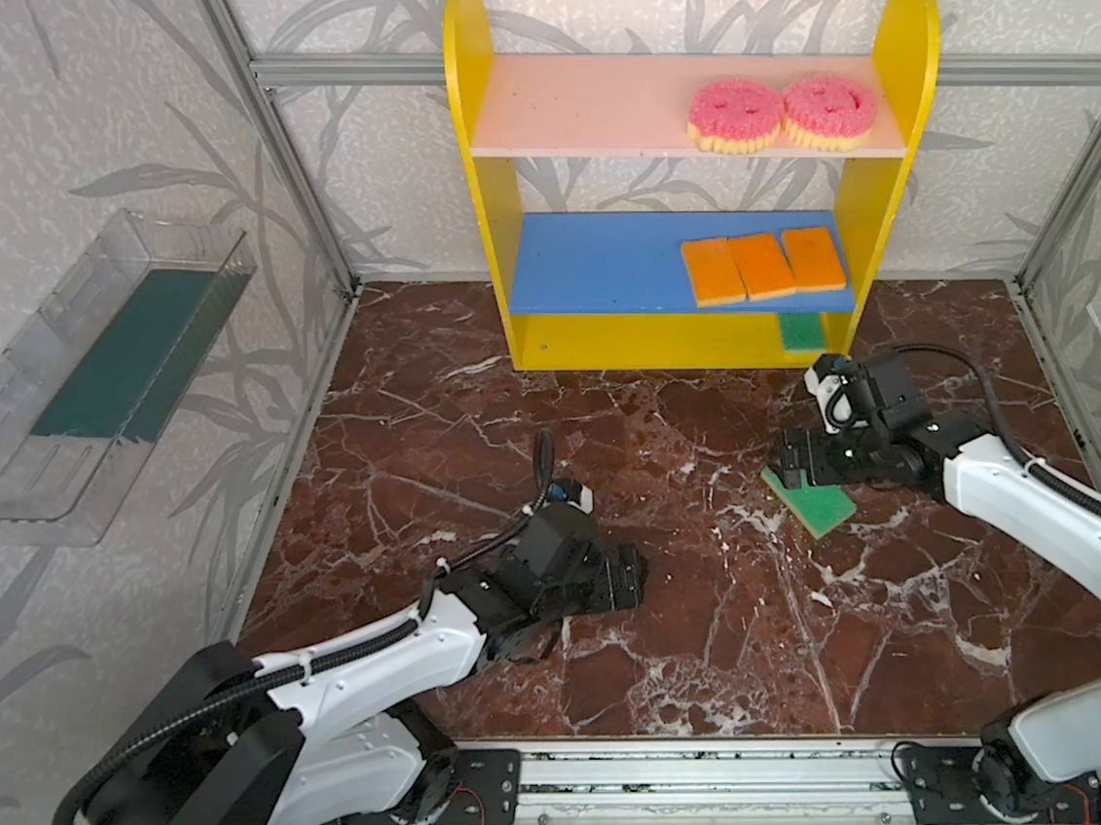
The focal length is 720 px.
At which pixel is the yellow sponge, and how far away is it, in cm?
(715, 274), 104.2 cm
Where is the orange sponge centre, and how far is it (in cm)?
(762, 267), 103.8 cm
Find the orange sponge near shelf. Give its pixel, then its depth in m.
(815, 263), 1.039 m
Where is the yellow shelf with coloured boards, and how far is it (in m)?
(583, 291), 1.018 m
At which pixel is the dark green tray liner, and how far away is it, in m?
(147, 361), 0.650 m
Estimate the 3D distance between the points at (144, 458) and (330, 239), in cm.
62.4
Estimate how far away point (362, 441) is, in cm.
103.7
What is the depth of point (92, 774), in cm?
39.7
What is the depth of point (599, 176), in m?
1.128
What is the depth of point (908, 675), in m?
0.828
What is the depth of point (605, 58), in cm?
96.5
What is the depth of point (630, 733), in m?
0.790
